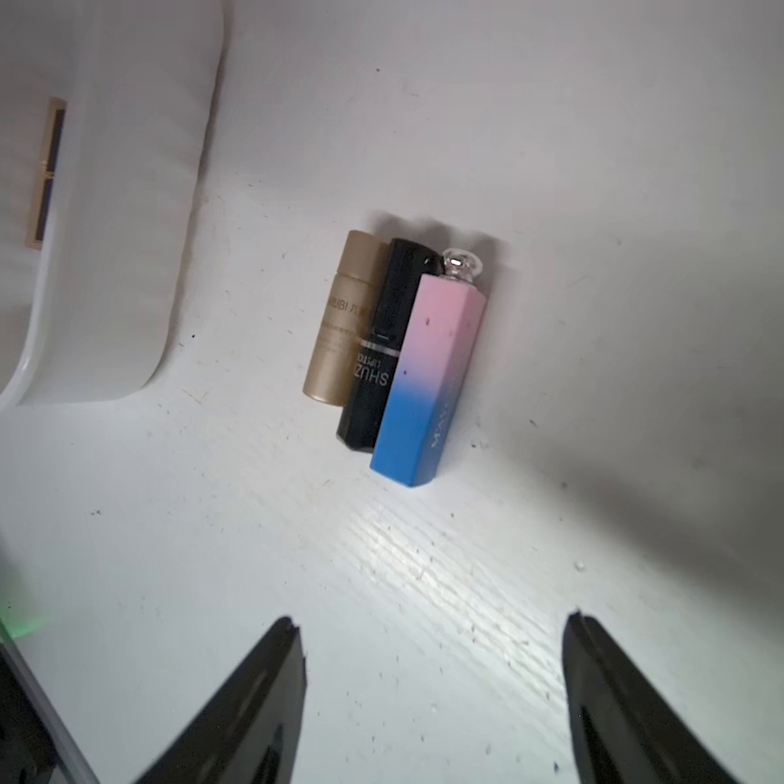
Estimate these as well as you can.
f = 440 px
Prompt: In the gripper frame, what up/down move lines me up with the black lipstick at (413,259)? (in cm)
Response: In the gripper's own frame, the vertical correction needed to align with the black lipstick at (413,259) is 5.5 cm up.

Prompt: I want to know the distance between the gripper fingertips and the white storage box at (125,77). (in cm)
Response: Looks like 23.5 cm.

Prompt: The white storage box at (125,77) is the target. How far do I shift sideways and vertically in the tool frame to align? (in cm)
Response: The gripper should go 13.2 cm left and 11.4 cm up.

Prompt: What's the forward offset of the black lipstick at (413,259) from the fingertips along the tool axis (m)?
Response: That'd be 0.101 m.

